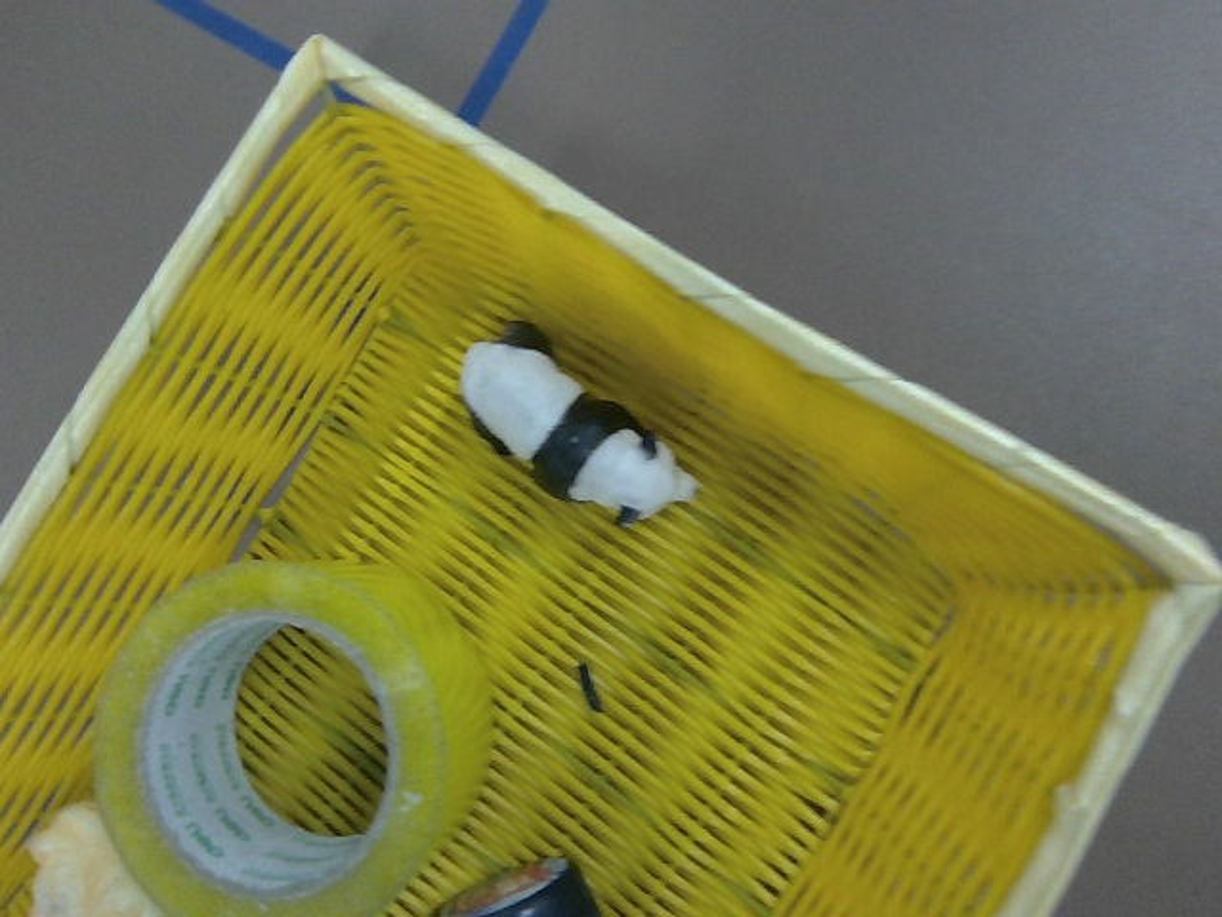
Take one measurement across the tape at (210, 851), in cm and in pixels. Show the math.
True size ≈ 13.1 cm
Edges: (96, 739), (489, 739)
Size in pixels = 489 − 96 = 393 px
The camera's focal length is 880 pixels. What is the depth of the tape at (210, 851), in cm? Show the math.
Distance from the camera = focal length × true size / size in pixels = 880 × 13.1 / 393 = 29.3 cm
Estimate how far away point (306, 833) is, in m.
0.32
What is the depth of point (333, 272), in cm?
31.9
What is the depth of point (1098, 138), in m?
0.31
